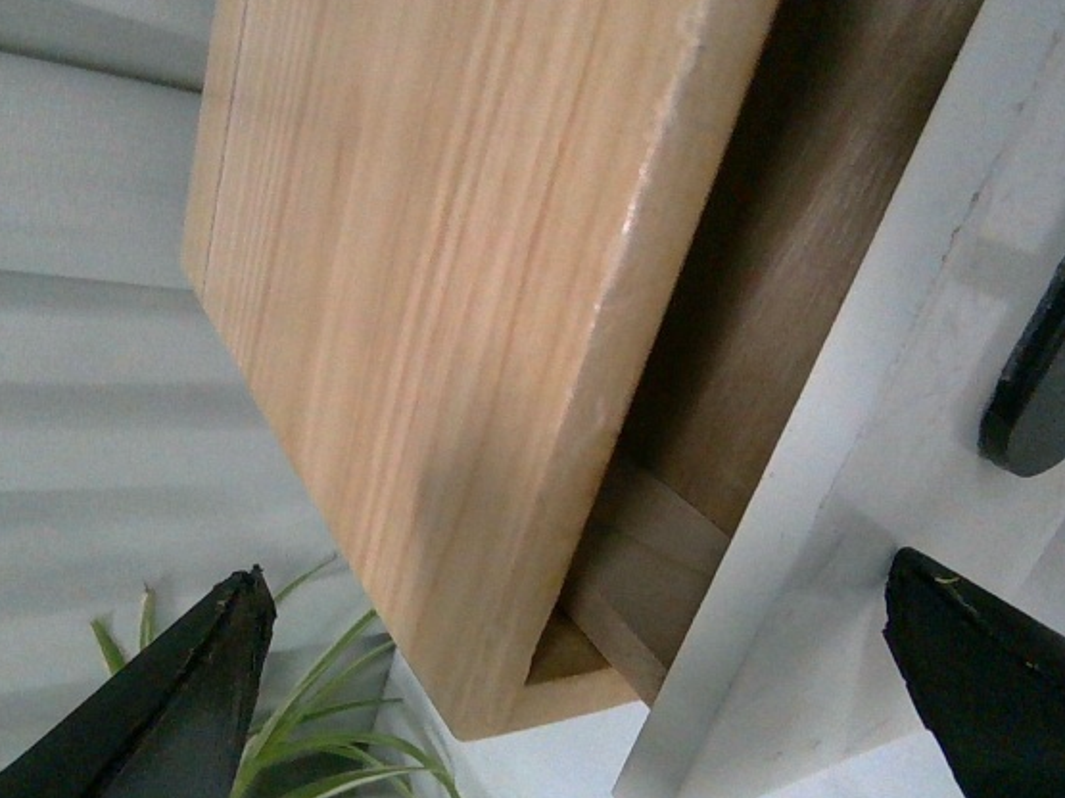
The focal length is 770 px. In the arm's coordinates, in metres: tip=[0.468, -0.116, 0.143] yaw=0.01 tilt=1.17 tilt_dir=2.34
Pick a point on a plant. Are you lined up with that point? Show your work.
Plant: pixel (398, 768)
Going straight down, the gripper lands at: (552, 557)
Error right in the image ≈ -0.385 m
Error up in the image ≈ -0.134 m
Image right, in the arm's axes = (cos(yaw), sin(yaw)) = (cos(0.01), sin(0.01)) = (1.000, 0.010)
Image up, in the arm's axes = (-sin(yaw), cos(yaw)) = (-0.010, 1.000)
Move = error right · image right + error up · image up = -0.385 · (1.000, 0.010) + (-0.134) · (-0.010, 1.000) = (-0.384, -0.138) m
Target = tip + move = (0.468, -0.116) + (-0.384, -0.138) = (0.084, -0.254) m
Distance to move = √((-0.384)² + (-0.138)²) = 0.408 m
Lined up (within 0.02 m)? 0.408 ≥ 0.02, so no
